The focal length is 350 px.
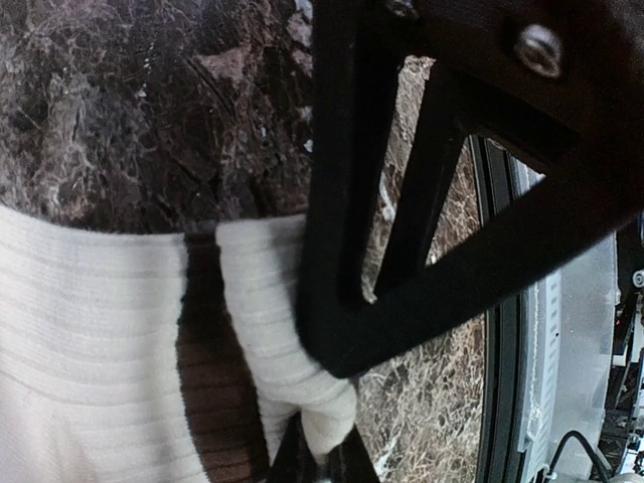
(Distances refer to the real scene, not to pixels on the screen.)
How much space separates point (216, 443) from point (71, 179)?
77mm

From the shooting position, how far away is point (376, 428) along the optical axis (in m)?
0.116

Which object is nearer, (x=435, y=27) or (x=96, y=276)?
(x=435, y=27)

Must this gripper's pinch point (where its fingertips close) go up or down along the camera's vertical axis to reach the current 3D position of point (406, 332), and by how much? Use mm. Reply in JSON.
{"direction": "up", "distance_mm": 40}

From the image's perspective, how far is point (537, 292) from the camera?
0.640 feet

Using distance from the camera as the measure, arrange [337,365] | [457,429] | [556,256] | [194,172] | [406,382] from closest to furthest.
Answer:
[556,256], [337,365], [194,172], [406,382], [457,429]

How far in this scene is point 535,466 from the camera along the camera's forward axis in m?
0.211

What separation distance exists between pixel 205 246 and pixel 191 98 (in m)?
0.041

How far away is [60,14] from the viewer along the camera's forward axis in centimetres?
6.3

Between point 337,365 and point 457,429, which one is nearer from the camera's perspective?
point 337,365

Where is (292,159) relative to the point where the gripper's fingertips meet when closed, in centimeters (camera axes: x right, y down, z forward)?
(-0.9, -7.9, 1.0)

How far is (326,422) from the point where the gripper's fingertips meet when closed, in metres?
0.027

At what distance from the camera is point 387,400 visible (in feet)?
0.393

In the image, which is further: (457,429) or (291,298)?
(457,429)

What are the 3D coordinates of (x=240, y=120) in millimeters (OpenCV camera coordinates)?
(-21, -35, 94)

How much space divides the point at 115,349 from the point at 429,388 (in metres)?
0.121

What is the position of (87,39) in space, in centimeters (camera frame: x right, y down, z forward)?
(-6.2, -5.5, 6.8)

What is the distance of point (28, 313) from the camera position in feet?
0.187

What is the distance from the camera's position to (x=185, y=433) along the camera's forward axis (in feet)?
0.247

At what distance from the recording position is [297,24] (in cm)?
10.6

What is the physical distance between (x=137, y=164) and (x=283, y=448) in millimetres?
78

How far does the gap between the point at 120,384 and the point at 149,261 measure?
0.099 ft

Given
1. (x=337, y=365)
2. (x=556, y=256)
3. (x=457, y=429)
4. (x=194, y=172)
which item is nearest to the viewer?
(x=556, y=256)

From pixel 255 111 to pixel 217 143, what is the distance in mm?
16

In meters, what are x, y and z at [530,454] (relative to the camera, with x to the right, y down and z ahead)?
(0.173, 0.168, 0.201)

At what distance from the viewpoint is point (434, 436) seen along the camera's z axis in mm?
136

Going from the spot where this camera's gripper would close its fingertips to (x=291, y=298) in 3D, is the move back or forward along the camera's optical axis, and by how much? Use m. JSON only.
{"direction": "back", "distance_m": 0.022}
